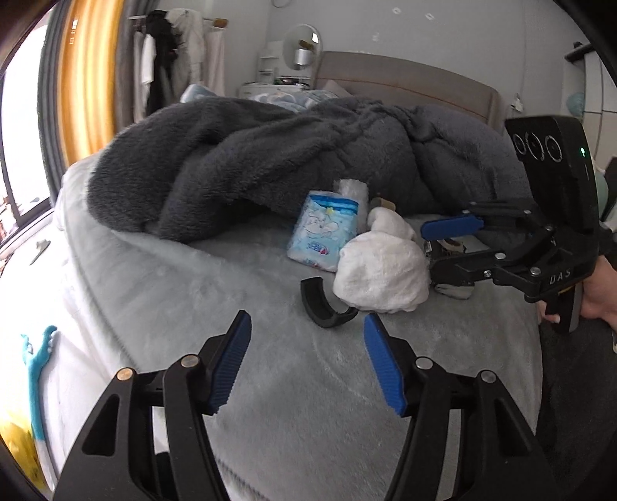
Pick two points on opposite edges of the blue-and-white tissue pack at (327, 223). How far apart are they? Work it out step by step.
Physical size ≈ 7.7 cm
Endpoints: (312, 266), (339, 194)
Size in pixels = √((339 − 312)² + (266 − 194)²) = 77 px
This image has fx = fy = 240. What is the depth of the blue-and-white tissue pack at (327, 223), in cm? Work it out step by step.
Depth = focal length × physical size / size in pixels = 240 × 7.7 / 77 = 24.0 cm
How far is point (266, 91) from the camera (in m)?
1.813
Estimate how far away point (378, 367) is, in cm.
8.9
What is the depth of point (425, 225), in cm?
18.1
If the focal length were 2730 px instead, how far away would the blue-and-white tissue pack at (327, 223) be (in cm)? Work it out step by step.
Depth = focal length × physical size / size in pixels = 2730 × 7.7 / 77 = 273.0 cm
